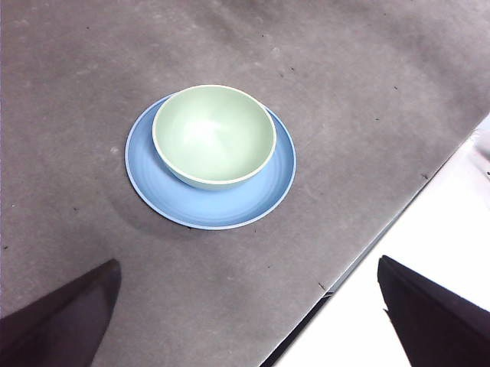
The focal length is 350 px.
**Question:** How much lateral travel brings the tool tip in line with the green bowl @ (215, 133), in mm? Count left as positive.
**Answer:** +47

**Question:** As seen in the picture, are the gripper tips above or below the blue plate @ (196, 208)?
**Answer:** below

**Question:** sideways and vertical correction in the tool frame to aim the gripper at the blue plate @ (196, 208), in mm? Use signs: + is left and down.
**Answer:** [+62, +92]

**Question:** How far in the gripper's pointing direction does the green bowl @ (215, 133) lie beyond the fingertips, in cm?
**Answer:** 34

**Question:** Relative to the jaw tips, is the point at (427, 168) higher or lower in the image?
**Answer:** higher

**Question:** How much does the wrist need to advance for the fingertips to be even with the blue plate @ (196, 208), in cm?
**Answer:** 25

